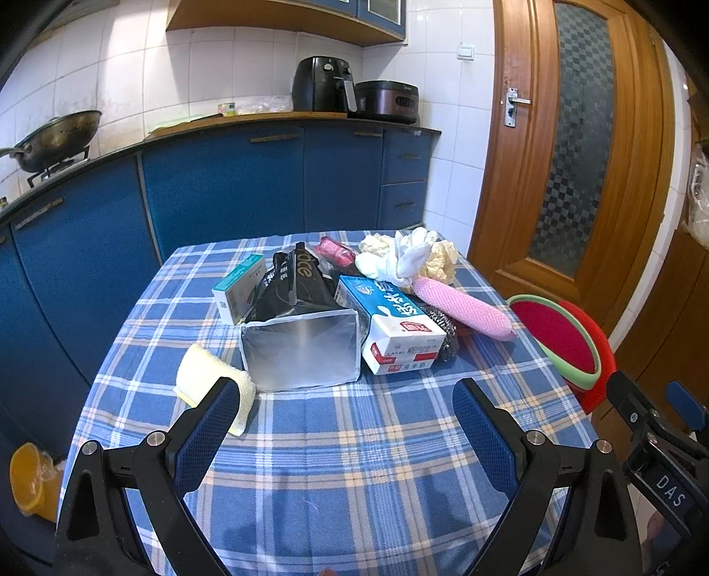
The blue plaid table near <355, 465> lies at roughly 182 mm from the camera.
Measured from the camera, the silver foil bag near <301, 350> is 219 mm away.
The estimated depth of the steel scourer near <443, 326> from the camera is 244 mm.
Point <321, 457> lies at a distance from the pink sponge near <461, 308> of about 182 mm.
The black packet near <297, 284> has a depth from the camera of 229 mm.
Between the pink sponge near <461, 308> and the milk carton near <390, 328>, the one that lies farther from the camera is the pink sponge.
